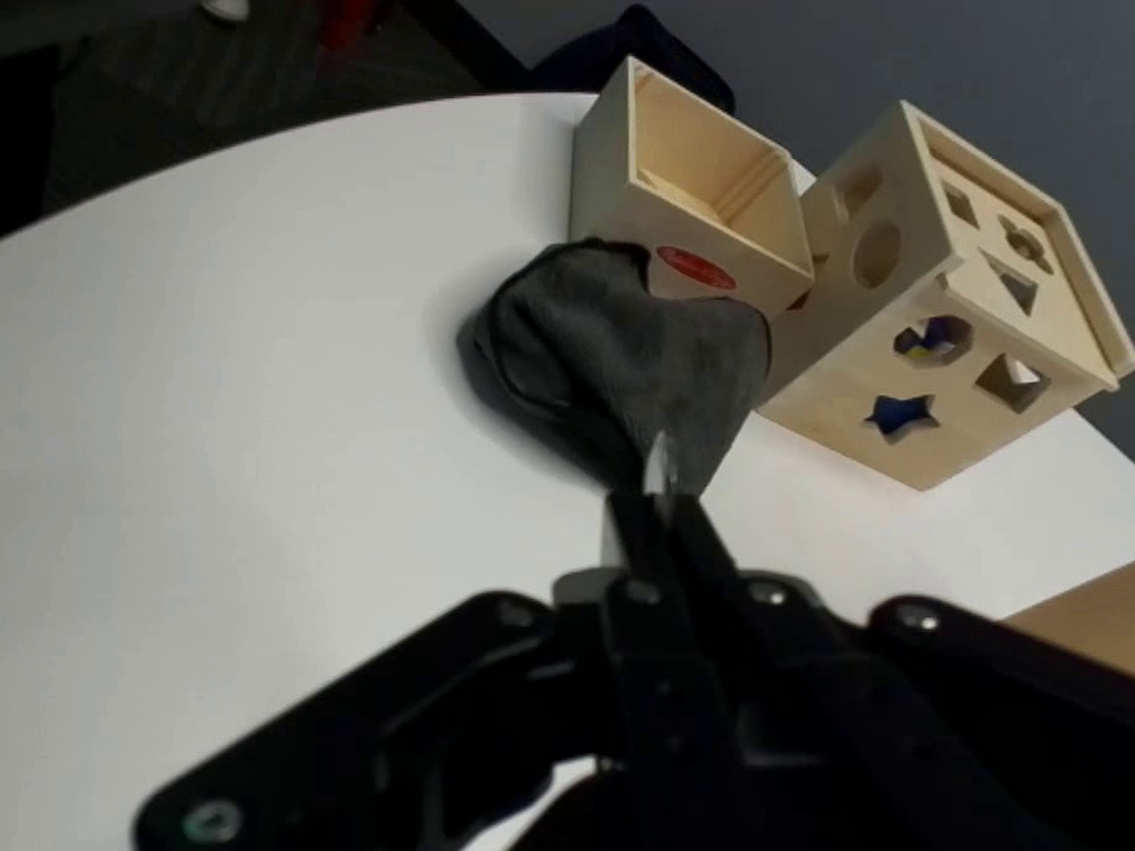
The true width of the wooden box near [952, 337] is 6 in.
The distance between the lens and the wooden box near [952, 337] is 19 in.
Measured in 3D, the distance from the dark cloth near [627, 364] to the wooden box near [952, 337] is 8 in.
